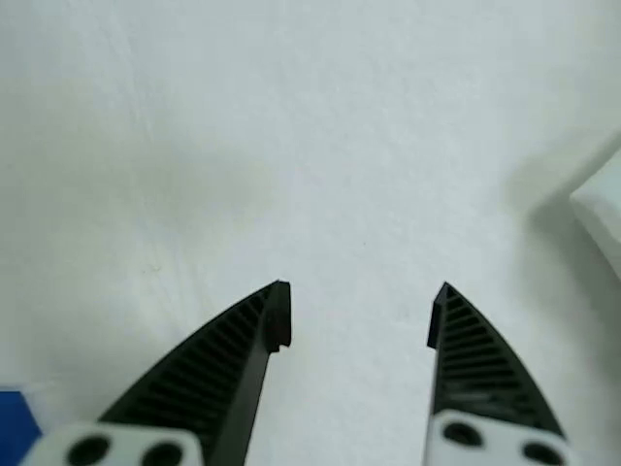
Question: I want to know how far pixel (504, 168) is from the camera. (in centimetres) No need to be exact. Answer in JSON.
Answer: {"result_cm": 20}

Question: How far does pixel (506, 72) lie from the point of view of this shot (centimetres)? No need to be exact. Answer in JSON.
Answer: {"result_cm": 19}

Question: How far is pixel (581, 304) from me, looking through this camera (centimetres)? No need to be exact. Answer in JSON.
Answer: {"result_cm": 21}

